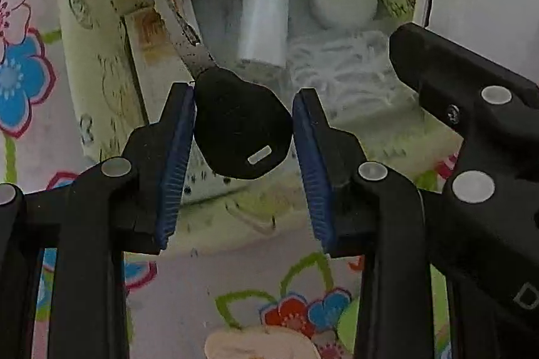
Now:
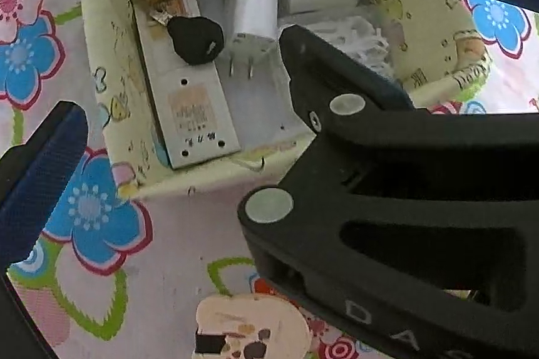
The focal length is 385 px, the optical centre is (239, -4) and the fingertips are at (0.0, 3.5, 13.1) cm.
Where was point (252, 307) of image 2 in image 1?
[262, 340]
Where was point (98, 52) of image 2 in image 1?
[82, 95]
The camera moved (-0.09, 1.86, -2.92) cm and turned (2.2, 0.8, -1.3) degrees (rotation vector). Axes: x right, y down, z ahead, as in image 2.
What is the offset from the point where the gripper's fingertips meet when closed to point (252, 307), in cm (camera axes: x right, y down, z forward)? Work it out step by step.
Match in image 1: (262, 340)
Lens distortion: too large to triangulate
Estimated depth ≈ 18.6 cm
Right of the camera ≈ 0.8 cm
Down from the camera ≈ 19.8 cm
Offset = (right, down, depth) − fingertips = (0.8, 19.8, 18.6) − (0.0, 3.5, 13.1) = (0.8, 16.3, 5.5) cm
Would the fingertips close on that exact spot? no
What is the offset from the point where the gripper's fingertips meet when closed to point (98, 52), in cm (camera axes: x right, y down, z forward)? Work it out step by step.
Match in image 1: (82, 95)
Lens distortion: too large to triangulate
Estimated depth ≈ 17.2 cm
Right of the camera ≈ -6.7 cm
Down from the camera ≈ 2.6 cm
Offset = (right, down, depth) − fingertips = (-6.7, 2.6, 17.2) − (0.0, 3.5, 13.1) = (-6.7, -0.9, 4.1) cm
Would the fingertips close on that exact spot? no
